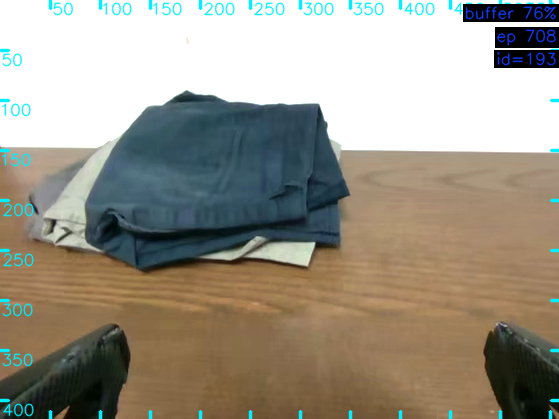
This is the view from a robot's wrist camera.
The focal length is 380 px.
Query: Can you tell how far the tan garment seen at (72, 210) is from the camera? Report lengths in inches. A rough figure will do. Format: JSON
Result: {"answer_in": 16}
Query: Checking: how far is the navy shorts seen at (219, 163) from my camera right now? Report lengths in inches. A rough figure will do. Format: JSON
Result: {"answer_in": 16}
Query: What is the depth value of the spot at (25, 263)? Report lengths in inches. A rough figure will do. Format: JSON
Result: {"answer_in": 16}
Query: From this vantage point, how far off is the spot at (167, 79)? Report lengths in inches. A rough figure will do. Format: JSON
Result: {"answer_in": 23}
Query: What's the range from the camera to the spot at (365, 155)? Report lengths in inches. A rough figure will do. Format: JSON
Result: {"answer_in": 23}
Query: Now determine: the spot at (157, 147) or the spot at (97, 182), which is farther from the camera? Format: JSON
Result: {"answer": "spot at (157, 147)"}
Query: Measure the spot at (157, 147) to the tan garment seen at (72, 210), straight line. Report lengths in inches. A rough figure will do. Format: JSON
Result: {"answer_in": 4}
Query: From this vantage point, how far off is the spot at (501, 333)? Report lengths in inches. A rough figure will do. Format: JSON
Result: {"answer_in": 3}
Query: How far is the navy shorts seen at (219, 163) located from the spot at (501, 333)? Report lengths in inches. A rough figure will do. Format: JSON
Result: {"answer_in": 14}
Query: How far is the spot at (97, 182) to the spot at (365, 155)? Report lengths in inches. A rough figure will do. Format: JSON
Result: {"answer_in": 15}
